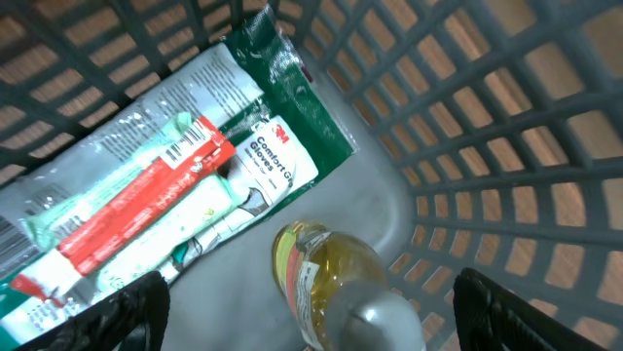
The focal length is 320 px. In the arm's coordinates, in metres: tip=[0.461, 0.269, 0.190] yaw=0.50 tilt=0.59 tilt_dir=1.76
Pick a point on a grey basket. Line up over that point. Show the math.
Grey basket: pixel (477, 81)
Going straight down, the gripper lands at: (268, 238)
Error right in the image ≈ 0.095 m
Error up in the image ≈ 0.091 m
Image right, in the arm's axes = (cos(yaw), sin(yaw)) = (cos(0.50), sin(0.50)) = (0.878, 0.479)
Image up, in the arm's axes = (-sin(yaw), cos(yaw)) = (-0.479, 0.878)
Move = error right × image right + error up × image up = 0.095 × (0.878, 0.479) + 0.091 × (-0.479, 0.878) = (0.040, 0.125) m
Goal = tip + move = (0.461, 0.269) + (0.040, 0.125) = (0.501, 0.394) m
Distance to move = √(0.040² + 0.125²) = 0.131 m
Lined up before moving (within 0.02 m)? 0.131 ≥ 0.02, so no
